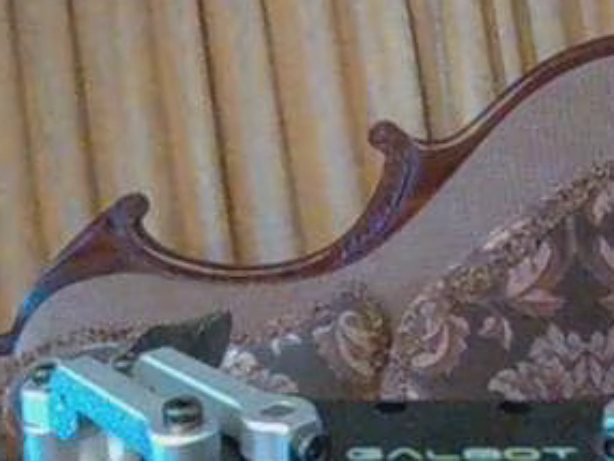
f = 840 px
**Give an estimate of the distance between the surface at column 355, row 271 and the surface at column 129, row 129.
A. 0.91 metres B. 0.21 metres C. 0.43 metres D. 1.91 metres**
A.

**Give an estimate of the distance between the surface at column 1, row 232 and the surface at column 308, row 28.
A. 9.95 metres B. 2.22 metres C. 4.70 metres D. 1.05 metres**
D.

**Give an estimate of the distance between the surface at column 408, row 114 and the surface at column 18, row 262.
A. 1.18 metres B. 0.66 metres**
A.

